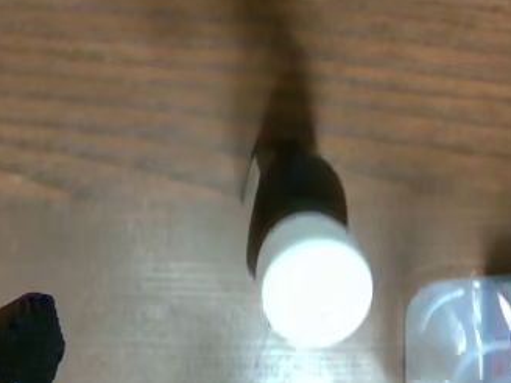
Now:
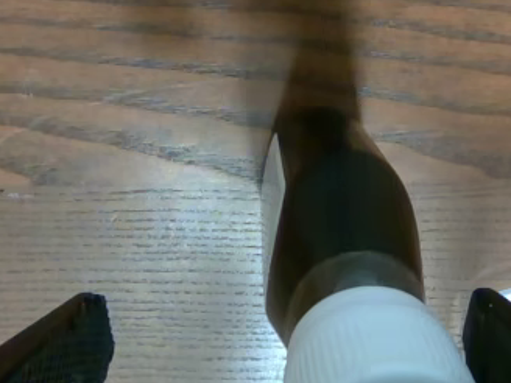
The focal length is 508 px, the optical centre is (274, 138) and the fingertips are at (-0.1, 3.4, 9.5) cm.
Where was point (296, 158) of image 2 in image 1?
[267, 164]
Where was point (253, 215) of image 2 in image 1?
[238, 223]
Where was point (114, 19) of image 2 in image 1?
[139, 77]
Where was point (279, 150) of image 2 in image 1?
[256, 167]
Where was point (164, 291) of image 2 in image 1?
[169, 286]
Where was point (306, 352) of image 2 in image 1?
[261, 258]
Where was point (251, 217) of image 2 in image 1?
[236, 224]
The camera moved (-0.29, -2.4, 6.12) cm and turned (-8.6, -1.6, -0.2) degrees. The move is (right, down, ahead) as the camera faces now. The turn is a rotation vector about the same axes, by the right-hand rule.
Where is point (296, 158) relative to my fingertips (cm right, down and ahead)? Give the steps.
Same point in image 1: (267, 164)
Lens distortion: small
Without the rotation = (267, 164) rotated by (8.6, 1.6, 0.2) degrees = (281, 88)
Disparity in y = 88 - 158 = -70 px
Pixels from centre = 88 - 138 = -50 px
Depth = (focal length * move down - pixels from centre * move ahead) / disparity = (508 * (-2.4) - (-50) * 6.12) / (-70) = (-1219.2 - (-306)) / (-70) = -913.2 / (-70) = 13.0 cm
Right of the camera = (x - centre x) * depth / focal length = (296 - 274) * 13.0 / 508 = 0.6 cm
Down from the camera = (y - centre y) * depth / focal length = (158 - 138) * 13.0 / 508 = 0.5 cm
Offset = (right, down, depth) - fingertips = (0.6, 0.5, 13.0) - (-0.1, 3.4, 9.5) = (0.7, -2.9, 3.5) cm
Is that point where the fingertips would close? no
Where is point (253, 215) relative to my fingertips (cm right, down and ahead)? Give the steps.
Same point in image 1: (238, 223)
Lens distortion: small
Without the rotation = (238, 223) rotated by (8.6, 1.6, 0.2) degrees = (252, 146)
Disparity in y = 146 - 215 = -69 px
Pixels from centre = 146 - 138 = 8 px
Depth = (focal length * move down - pixels from centre * move ahead) / disparity = (508 * (-2.4) - 8 * 6.12) / (-69) = (-1219.2 - 48.96) / (-69) = -1268.16 / (-69) = 18.4 cm
Right of the camera = (x - centre x) * depth / focal length = (253 - 274) * 18.4 / 508 = -0.8 cm
Down from the camera = (y - centre y) * depth / focal length = (215 - 138) * 18.4 / 508 = 2.8 cm
Offset = (right, down, depth) - fingertips = (-0.8, 2.8, 18.4) - (-0.1, 3.4, 9.5) = (-0.7, -0.6, 8.9) cm
Is that point where the fingertips would close? no
